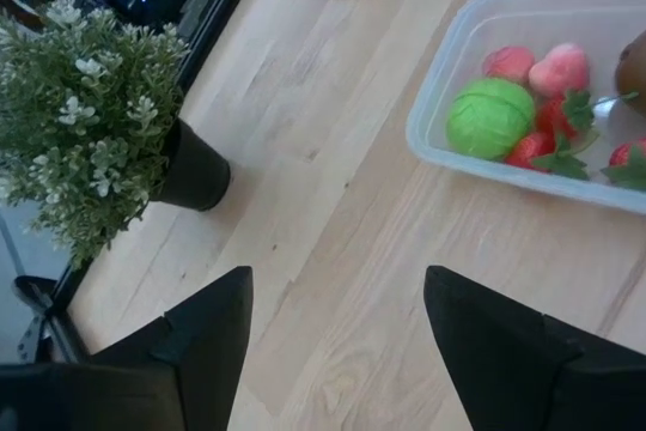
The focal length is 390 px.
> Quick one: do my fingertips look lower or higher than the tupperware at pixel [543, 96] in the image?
lower
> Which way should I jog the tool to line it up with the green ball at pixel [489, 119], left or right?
right
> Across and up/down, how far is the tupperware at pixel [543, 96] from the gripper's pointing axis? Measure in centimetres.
13.8 cm to the right and 4.6 cm up
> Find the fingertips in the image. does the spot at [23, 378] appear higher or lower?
lower
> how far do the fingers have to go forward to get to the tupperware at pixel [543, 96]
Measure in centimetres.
15.7 cm
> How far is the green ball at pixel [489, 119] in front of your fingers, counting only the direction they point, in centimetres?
13.9 cm
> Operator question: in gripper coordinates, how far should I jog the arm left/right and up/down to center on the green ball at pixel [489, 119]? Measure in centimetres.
9.8 cm to the right and 3.4 cm up
